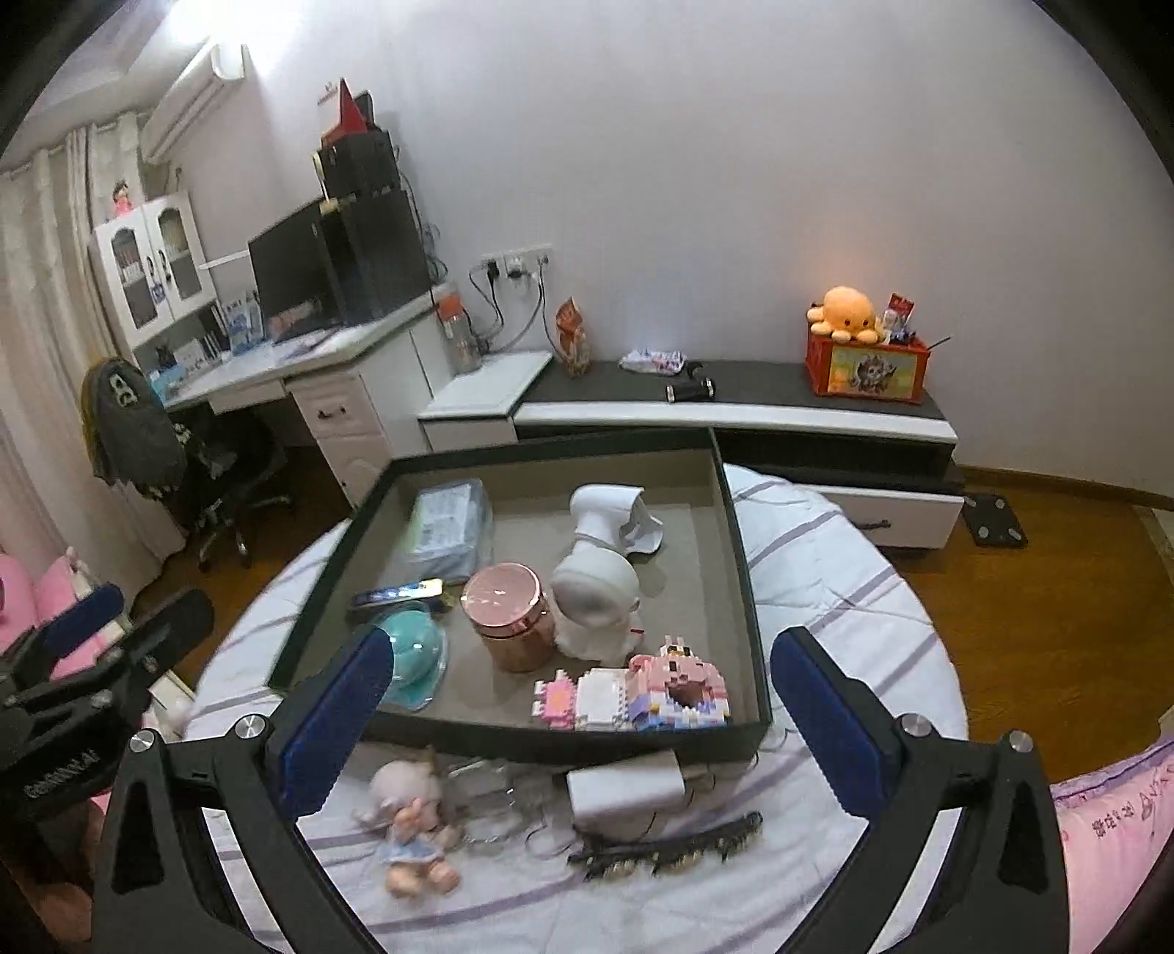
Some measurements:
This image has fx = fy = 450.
For my lab report, what is the width of the copper-lidded jar? I need it in m. A rough figure will do.
Answer: 0.04
From end to end, how long is the copper-lidded jar? I need it in m. A rough figure will do.
Answer: 0.07
Tell me how far into the scene the copper-lidded jar sits, measured from the camera. I need it in m. A rough figure will do.
Answer: 0.24
